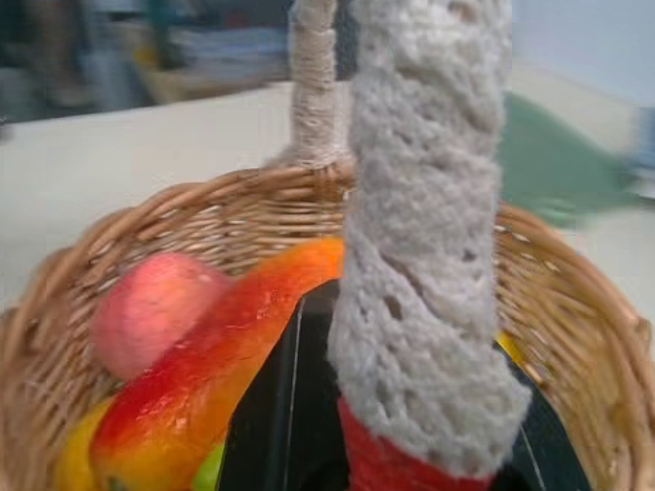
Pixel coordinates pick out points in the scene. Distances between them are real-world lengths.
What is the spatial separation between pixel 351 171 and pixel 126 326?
129 millimetres

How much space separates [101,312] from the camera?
204 millimetres

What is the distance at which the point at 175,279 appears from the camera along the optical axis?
206 millimetres

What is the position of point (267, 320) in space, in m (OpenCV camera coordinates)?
(-0.017, 0.022, 0.155)

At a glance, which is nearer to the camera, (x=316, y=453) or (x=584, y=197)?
(x=316, y=453)

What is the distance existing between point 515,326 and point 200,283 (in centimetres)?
13.9

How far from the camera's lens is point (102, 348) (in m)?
0.200

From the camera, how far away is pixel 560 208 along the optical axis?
0.457 m

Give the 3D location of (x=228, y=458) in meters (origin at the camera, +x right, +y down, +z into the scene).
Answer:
(-0.012, 0.025, 0.060)

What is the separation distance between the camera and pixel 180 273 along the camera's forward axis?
209mm

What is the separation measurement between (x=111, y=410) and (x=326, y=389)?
0.340ft

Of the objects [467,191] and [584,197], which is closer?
[467,191]

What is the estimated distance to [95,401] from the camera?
0.207 m

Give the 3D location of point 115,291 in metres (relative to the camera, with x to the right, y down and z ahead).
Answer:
(-0.083, 0.018, 0.205)

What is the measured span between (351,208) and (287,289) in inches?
4.10

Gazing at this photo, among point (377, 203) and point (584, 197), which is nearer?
point (377, 203)

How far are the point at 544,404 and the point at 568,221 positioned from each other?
412mm

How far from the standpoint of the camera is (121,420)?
139 mm

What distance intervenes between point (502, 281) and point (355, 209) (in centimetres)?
19.7

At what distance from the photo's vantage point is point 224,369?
145mm

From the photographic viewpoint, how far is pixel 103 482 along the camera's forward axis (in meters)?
0.137
